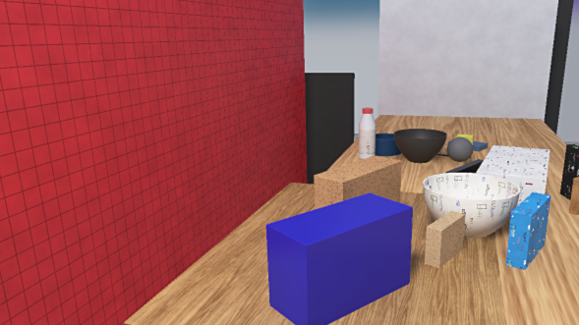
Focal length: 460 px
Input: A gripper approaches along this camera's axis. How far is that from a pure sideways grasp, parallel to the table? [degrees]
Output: 15
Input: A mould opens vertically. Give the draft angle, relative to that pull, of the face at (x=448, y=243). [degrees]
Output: 0
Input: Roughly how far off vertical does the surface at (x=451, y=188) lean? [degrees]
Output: 15
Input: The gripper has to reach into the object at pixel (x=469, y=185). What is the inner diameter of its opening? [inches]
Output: 6
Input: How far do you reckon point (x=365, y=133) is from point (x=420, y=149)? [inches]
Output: 6
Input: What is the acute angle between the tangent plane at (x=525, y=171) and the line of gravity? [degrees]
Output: 89
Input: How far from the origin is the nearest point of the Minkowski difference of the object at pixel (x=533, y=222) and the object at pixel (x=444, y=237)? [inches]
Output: 3
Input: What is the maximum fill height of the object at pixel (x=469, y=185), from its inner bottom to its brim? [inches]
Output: 3
